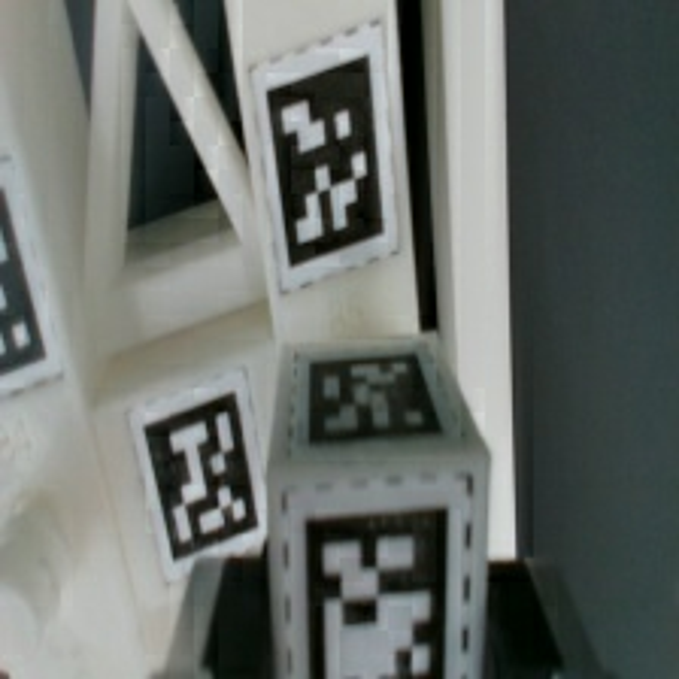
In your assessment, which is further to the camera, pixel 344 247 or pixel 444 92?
pixel 444 92

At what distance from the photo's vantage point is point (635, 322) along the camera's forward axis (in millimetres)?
220

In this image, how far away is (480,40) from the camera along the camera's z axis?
0.522 feet

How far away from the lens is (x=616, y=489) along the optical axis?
23.8 centimetres

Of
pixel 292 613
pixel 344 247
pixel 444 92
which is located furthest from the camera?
pixel 444 92

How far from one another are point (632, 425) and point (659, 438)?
0.63 inches

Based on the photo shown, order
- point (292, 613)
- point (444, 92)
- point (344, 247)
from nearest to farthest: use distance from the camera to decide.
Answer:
point (292, 613), point (344, 247), point (444, 92)

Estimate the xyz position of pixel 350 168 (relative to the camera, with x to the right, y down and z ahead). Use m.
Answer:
(0.001, -0.019, 0.097)

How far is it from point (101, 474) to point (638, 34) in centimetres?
21.0

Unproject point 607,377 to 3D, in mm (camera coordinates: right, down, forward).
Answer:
(123, 11, 224)

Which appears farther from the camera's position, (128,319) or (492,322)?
(492,322)

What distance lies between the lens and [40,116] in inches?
3.72

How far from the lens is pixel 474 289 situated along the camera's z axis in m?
0.18

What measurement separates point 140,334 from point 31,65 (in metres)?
0.04

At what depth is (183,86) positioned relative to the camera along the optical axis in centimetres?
10.1

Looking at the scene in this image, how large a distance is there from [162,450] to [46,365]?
0.02 m

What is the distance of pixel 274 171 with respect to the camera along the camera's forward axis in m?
0.10

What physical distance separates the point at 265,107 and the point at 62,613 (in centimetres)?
7.9

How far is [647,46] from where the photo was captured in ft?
0.64

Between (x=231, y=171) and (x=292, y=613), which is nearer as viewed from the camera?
(x=292, y=613)

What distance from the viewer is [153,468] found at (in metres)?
0.10

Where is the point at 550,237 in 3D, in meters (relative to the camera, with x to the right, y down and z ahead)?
(0.089, -0.023, 0.207)
